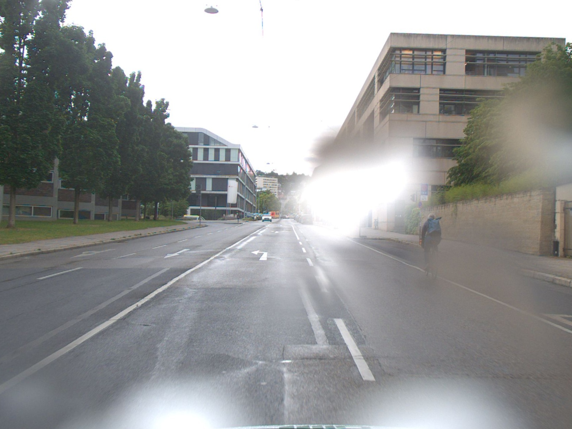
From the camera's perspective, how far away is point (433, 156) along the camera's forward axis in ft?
178

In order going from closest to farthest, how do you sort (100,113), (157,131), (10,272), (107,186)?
(10,272) < (100,113) < (107,186) < (157,131)

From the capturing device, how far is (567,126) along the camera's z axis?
27435mm

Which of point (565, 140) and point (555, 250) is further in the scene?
point (565, 140)

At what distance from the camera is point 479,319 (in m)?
8.76

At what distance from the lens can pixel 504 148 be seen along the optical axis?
107 feet

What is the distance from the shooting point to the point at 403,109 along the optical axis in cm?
6037

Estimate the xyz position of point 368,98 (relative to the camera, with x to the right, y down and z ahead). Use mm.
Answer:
(9952, -13425, 69763)

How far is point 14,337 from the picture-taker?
7.26m

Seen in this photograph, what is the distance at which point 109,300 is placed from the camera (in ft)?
33.0

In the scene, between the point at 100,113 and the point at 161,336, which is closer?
the point at 161,336

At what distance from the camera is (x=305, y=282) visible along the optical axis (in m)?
12.8

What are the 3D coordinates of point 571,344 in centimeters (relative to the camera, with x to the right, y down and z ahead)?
(352, 153, 709)

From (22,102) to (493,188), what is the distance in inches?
1083

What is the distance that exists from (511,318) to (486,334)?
1.55m

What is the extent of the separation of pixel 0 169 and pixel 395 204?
33.5 metres

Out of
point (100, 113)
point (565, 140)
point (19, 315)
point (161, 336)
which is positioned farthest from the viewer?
point (100, 113)

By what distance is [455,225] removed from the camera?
34573 mm

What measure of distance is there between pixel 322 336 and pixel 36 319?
4236 mm

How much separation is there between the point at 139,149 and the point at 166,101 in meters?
13.9

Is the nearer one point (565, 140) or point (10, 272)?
point (10, 272)

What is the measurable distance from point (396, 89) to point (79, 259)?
41.6m

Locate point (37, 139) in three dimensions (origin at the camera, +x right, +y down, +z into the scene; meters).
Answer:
(-14.61, -4.18, 34.16)
